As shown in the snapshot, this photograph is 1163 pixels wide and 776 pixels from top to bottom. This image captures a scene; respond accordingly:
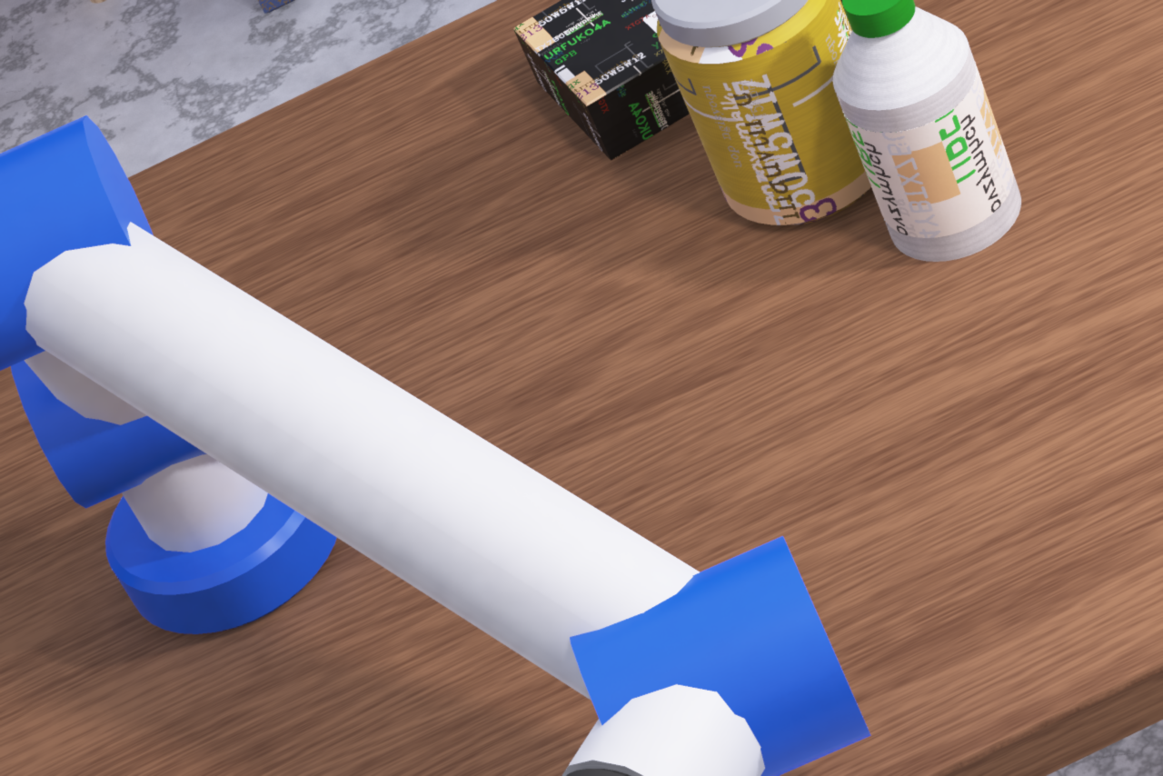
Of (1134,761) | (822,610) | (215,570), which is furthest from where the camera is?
(1134,761)

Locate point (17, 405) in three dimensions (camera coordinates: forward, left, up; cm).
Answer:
(174.8, 28.7, -0.9)

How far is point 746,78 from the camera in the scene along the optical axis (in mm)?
1571

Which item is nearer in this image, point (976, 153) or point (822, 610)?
point (822, 610)

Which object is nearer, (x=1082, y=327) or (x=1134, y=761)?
(x=1082, y=327)

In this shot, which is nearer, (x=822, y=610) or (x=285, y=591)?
(x=822, y=610)

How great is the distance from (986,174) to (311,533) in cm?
34.7

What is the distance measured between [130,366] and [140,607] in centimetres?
24.5

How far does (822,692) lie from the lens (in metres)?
1.249

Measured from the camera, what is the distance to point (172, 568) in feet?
5.109

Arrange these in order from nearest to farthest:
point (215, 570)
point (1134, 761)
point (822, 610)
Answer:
point (822, 610) < point (215, 570) < point (1134, 761)

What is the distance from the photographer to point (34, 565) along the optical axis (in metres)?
1.650

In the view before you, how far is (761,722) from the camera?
1.251m

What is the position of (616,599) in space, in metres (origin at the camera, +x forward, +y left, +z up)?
(1.275, -0.013, -0.078)

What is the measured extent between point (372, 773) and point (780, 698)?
27.9 centimetres

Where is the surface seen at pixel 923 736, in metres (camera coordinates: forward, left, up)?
(1.376, -0.137, -0.140)

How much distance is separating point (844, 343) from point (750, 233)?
104 mm

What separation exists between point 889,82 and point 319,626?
0.353 metres

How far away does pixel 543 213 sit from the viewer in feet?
5.619

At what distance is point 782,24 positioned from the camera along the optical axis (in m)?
1.563

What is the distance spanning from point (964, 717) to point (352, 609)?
0.311 metres

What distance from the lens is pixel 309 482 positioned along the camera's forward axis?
132.7cm

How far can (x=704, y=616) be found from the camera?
1.258 metres
